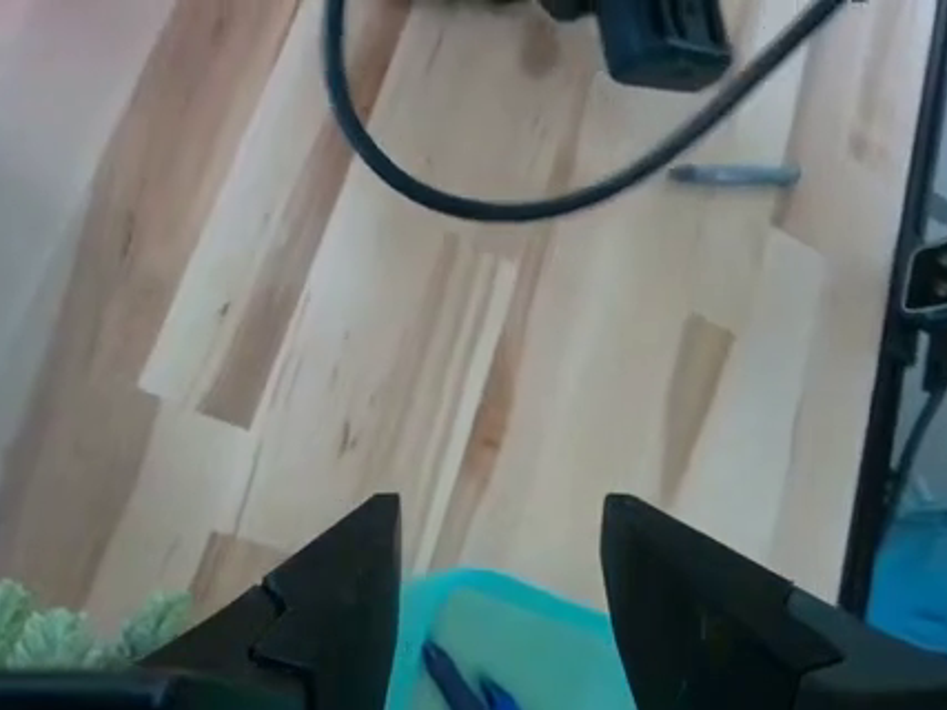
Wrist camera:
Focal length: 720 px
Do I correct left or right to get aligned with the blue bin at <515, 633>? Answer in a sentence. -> Relative to my fingers, the blue bin at <515, 633> is on my right.
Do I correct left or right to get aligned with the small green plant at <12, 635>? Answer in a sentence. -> Relative to my fingers, the small green plant at <12, 635> is on my left.
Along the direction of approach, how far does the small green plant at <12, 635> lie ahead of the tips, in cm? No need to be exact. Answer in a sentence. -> The small green plant at <12, 635> lies ahead of the gripper tips, along the gripper axis, by 10 cm.
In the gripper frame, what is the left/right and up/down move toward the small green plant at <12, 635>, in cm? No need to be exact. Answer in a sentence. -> To line the gripper up with the small green plant at <12, 635> in its own frame, it should move 16 cm left and 10 cm down.
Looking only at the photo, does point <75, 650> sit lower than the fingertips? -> Yes.
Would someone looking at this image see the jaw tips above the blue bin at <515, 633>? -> Yes.
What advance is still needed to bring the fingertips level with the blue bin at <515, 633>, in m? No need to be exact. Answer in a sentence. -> The along-axis distance from the fingertips to the blue bin at <515, 633> works out to 0.16 m.
